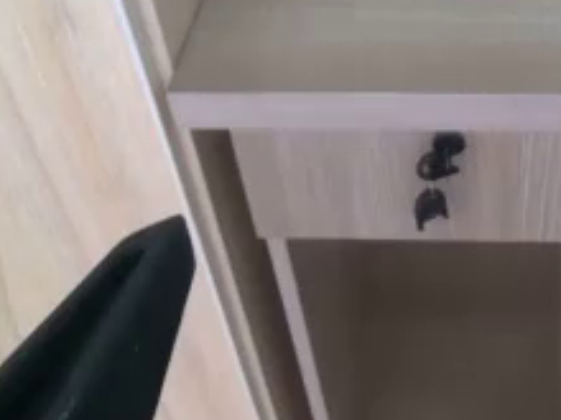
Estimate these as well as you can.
<question>Am I right that point (34,138) is closer to the camera than point (409,342), or not?</question>
<answer>yep</answer>
<question>How far apart are point (409,342) and point (302,154) in real space, point to point? Report lengths in centimetres. Tell me briefly.</question>
<answer>It comes to 56.2 centimetres.</answer>
<question>Where along the depth axis is point (302,154), counting from the camera? Report lengths in centimetres. Tell me briefly.</question>
<answer>About 58.7 centimetres from the camera.</answer>
<question>Point (327,327) is how far from the camera? Report lengths in centimetres. Tell me briefly.</question>
<answer>It's roughly 85.8 centimetres from the lens.</answer>
<question>Range to point (485,250)? Report lengths in centimetres. Tell me briefly.</question>
<answer>115.9 centimetres.</answer>
<question>What is the distance between the camera and point (235,151)? Report lengths in centimetres. Tell me briefly.</question>
<answer>Close to 59.7 centimetres.</answer>
<question>What distance is point (559,365) from the camera at? Report lengths in centimetres. Tell me briefly.</question>
<answer>Depth: 100.9 centimetres.</answer>
